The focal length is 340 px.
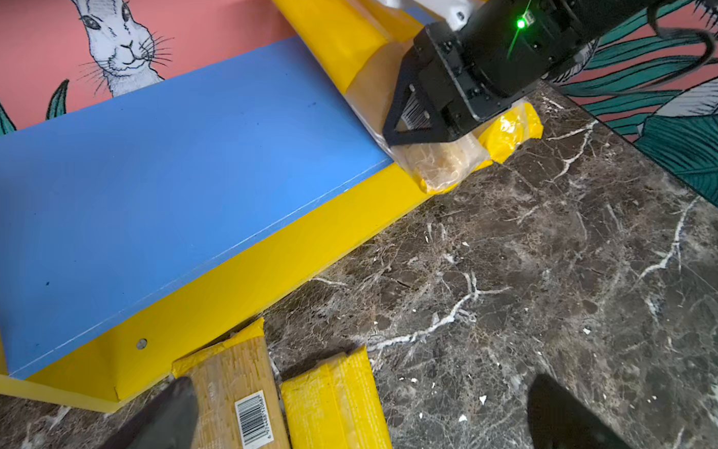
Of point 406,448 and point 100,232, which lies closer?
point 100,232

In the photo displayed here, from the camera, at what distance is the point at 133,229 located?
0.852ft

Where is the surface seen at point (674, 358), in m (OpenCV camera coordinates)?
(0.347, 0.136, 0.387)

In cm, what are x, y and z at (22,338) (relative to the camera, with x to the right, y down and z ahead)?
(-20.8, 6.5, 21.9)

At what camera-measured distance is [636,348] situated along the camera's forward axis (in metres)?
0.389

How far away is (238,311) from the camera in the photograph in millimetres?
370

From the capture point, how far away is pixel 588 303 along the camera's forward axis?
41.1cm

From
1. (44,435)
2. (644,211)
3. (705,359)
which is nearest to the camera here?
(44,435)

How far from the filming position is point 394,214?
1.453ft

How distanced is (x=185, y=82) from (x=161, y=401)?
0.336m

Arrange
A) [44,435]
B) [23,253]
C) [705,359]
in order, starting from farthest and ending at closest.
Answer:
[705,359] > [44,435] > [23,253]

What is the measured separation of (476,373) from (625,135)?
543 millimetres

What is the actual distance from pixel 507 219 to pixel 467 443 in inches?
10.04

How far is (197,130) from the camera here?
311 mm

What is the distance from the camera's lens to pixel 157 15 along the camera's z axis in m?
0.381

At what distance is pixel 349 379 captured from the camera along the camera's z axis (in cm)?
32.9

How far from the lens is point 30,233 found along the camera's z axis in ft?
0.824

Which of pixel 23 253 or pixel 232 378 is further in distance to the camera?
pixel 232 378

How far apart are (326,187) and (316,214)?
145mm

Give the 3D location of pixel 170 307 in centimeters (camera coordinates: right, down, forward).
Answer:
(-19.6, 7.9, 36.6)

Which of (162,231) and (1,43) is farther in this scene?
(1,43)

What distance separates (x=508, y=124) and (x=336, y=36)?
0.552 ft

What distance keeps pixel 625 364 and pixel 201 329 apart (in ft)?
1.472
